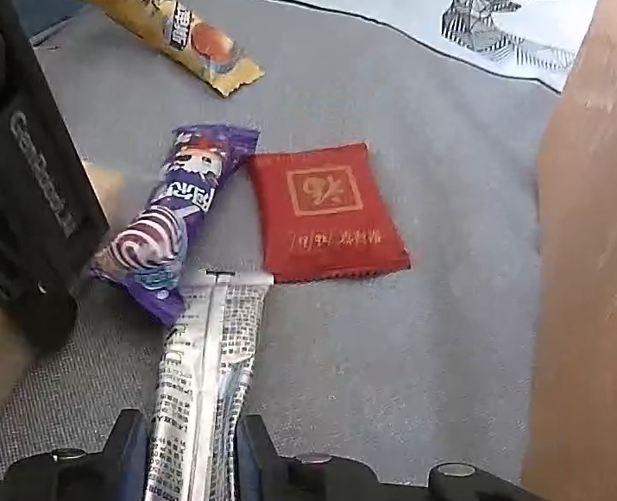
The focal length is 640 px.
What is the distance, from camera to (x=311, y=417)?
20.0cm

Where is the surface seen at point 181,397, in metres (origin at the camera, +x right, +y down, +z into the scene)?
(-0.030, 0.035, 0.149)

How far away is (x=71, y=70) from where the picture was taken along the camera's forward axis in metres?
0.340

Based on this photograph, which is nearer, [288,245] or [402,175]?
[288,245]

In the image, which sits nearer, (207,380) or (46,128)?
(46,128)

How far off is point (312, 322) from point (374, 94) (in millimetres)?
173

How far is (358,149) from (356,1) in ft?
0.677

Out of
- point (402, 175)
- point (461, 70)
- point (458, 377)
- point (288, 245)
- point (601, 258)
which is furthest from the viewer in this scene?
point (461, 70)

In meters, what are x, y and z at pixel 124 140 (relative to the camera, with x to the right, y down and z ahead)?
(-0.086, -0.053, 0.295)

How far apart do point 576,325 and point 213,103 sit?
21.2cm

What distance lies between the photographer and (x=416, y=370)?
0.222 metres

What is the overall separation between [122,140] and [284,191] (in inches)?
3.39

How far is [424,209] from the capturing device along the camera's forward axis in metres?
0.290

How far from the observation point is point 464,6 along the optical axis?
50.2 cm

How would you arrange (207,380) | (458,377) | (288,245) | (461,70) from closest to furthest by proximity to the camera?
(207,380), (458,377), (288,245), (461,70)

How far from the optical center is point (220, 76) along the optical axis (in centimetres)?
33.8

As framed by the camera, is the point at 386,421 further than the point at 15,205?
Yes

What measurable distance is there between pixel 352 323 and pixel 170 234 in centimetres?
7.2

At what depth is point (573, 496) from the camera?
0.158 meters

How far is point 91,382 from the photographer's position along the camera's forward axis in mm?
195

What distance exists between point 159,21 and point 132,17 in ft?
0.063

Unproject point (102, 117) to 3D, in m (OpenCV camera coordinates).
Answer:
(-0.101, -0.067, 0.306)

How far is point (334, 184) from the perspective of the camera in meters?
0.273
